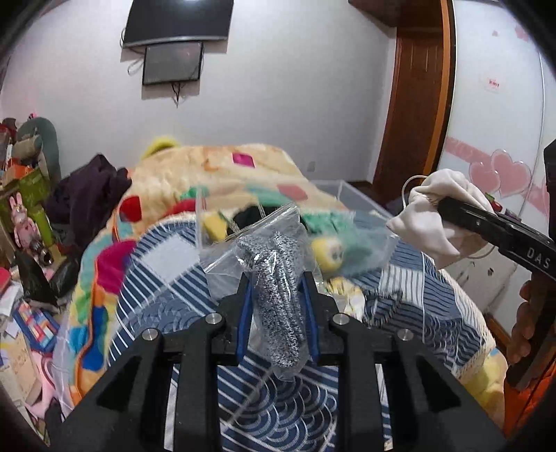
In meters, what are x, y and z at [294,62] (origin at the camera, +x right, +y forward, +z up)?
(0.123, 1.323, 1.273)

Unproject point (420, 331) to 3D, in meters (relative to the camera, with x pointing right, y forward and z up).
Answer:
(0.170, 0.190, -0.128)

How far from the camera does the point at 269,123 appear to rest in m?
1.552

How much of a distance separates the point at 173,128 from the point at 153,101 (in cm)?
25.9

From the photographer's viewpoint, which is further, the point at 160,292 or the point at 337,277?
the point at 337,277

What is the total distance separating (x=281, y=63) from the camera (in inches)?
51.15

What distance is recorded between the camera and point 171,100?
114.1cm

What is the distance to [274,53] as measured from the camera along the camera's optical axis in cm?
122.5

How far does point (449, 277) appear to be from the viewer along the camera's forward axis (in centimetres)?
28.2

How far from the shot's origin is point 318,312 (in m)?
0.081

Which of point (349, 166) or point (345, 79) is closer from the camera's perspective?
point (345, 79)

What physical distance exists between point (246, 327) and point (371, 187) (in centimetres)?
256.7

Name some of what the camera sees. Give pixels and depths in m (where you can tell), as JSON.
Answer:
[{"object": "clear plastic bag", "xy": [268, 243]}, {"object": "blue-and-white patterned cover", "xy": [167, 278], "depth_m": 0.226}, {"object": "wardrobe", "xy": [500, 115]}]

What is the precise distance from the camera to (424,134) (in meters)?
1.526

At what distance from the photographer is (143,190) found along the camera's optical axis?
0.569 meters

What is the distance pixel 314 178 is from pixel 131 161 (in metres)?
1.631

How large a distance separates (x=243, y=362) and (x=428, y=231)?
18.9 centimetres

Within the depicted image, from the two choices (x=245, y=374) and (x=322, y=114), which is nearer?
(x=245, y=374)
